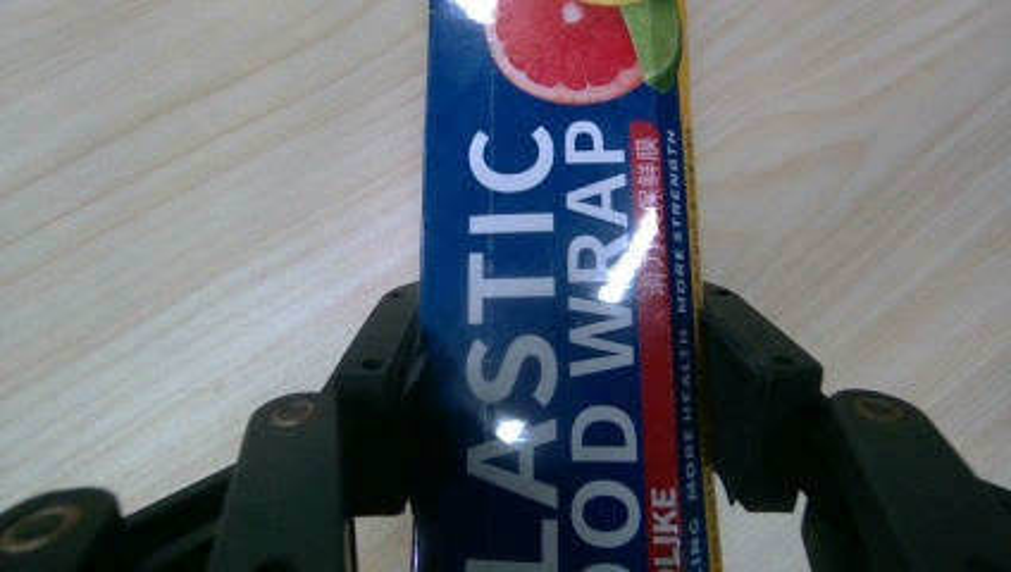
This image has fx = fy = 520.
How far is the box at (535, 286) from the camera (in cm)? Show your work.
True size ≈ 4.6 cm
Edge pixels: (423, 286), (699, 286)
Size in the image = 699 - 423 = 276 px
Distance = focal length × true size / size in the image = 520 × 4.6 / 276 = 8.7 cm
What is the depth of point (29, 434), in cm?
14.9
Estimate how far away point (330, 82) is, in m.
0.16
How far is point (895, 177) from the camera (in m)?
0.18
